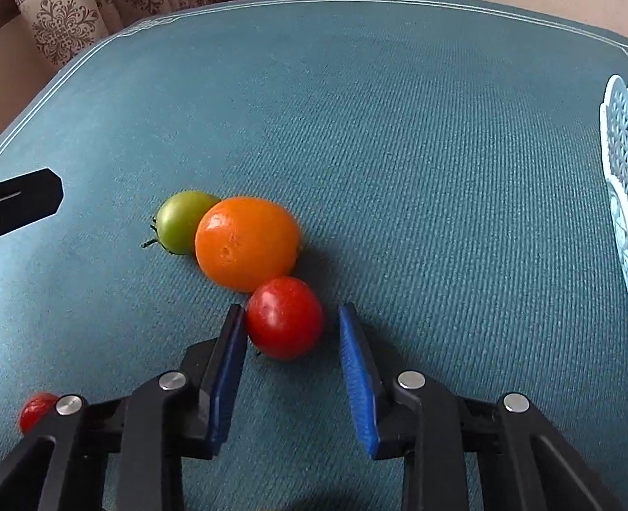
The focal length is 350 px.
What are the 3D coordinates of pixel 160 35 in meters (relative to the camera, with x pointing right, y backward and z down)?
(-0.179, -0.325, -0.255)

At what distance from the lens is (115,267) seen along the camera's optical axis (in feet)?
0.52

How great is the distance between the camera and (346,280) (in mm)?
142

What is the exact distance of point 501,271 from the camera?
0.436 feet

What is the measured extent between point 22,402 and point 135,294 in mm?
94

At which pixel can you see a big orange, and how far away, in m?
[246, 243], 0.123 m

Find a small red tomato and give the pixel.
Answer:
[35, 411]

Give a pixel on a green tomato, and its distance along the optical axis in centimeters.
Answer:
(181, 221), 14.0 centimeters

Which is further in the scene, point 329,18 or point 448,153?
point 329,18

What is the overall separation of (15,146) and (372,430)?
0.39 meters

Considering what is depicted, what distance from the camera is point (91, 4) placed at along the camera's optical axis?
1.258 ft

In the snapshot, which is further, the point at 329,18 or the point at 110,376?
the point at 329,18

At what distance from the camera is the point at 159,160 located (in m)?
0.20

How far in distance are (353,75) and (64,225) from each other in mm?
217

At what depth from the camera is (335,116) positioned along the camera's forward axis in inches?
7.72

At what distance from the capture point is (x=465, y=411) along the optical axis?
0.245 ft

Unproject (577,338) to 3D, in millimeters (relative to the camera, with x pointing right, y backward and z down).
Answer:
(108, -112, 36)

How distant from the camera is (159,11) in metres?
0.52

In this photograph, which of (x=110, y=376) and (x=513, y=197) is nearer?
(x=110, y=376)

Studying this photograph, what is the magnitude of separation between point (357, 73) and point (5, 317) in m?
0.28
